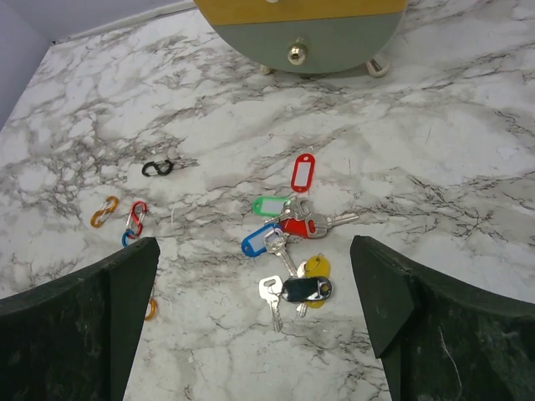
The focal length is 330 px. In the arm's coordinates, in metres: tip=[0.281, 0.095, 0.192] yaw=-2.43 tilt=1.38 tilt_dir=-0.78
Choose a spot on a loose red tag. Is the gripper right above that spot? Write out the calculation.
Loose red tag: at (302, 171)
Spot straight below the gripper: (335, 307)
Gap right in the picture ≈ -0.021 m
Gap up in the picture ≈ 0.146 m
Picture right, in the arm's axes = (cos(yaw), sin(yaw)) = (cos(-2.43), sin(-2.43)) = (-0.757, -0.653)
Picture up, in the arm's axes = (-sin(yaw), cos(yaw)) = (0.653, -0.757)
Move = gap right · picture right + gap up · picture up = -0.021 · (-0.757, -0.653) + 0.146 · (0.653, -0.757) = (0.111, -0.097) m
Target = tip + move = (0.281, 0.095) + (0.111, -0.097) = (0.392, -0.002) m
Length of the move = √(0.111² + (-0.097)²) = 0.147 m
Lined up (within 0.02 m)? 0.147 ≥ 0.02, so no
